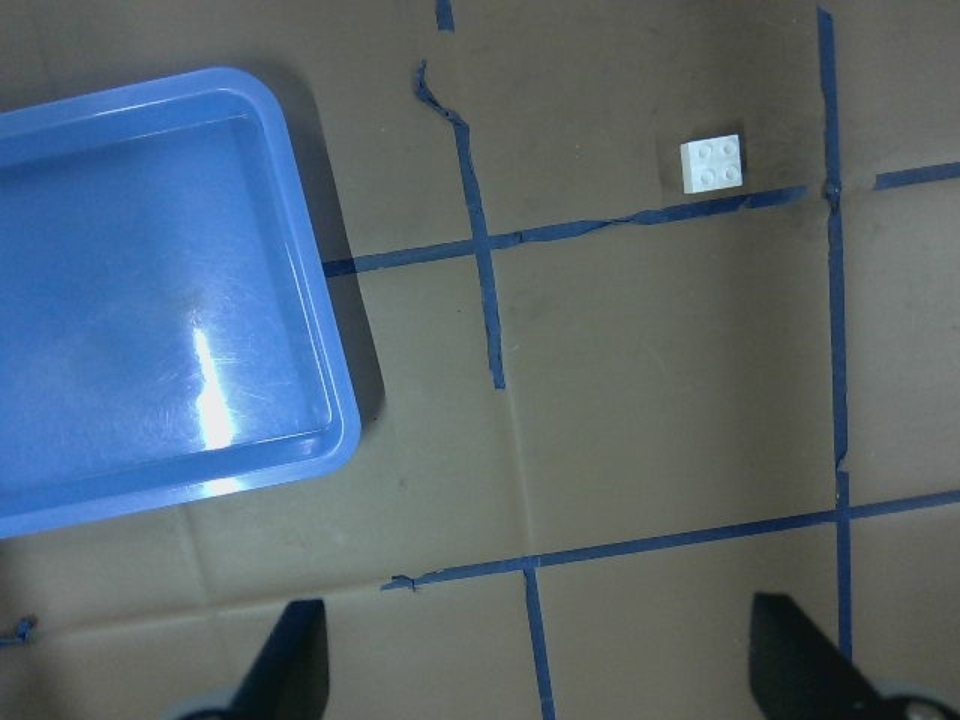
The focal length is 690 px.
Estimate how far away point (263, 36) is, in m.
0.433
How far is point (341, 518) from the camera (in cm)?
51.1
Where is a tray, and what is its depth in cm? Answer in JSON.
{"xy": [150, 300], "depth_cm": 47.1}
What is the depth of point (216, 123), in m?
0.444
